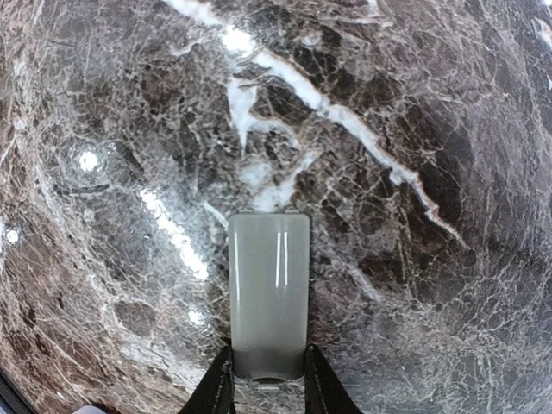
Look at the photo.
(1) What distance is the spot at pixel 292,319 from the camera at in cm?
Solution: Roughly 8.8 centimeters.
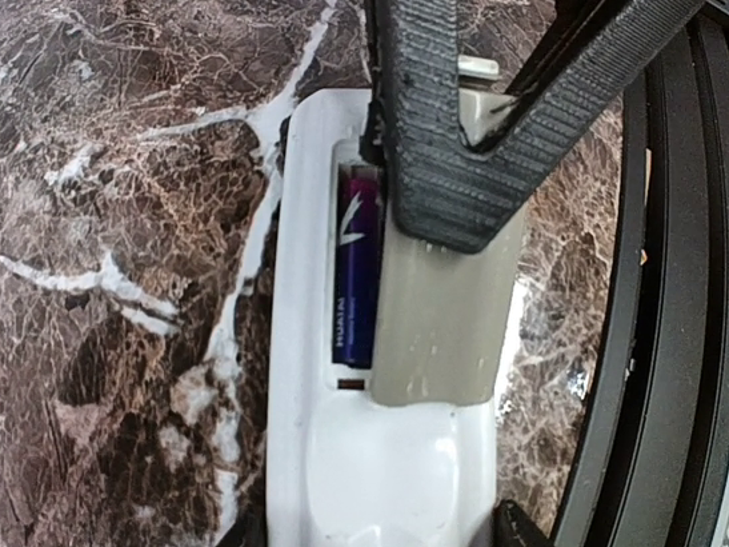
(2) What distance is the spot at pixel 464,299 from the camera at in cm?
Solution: Roughly 7.5 centimeters.
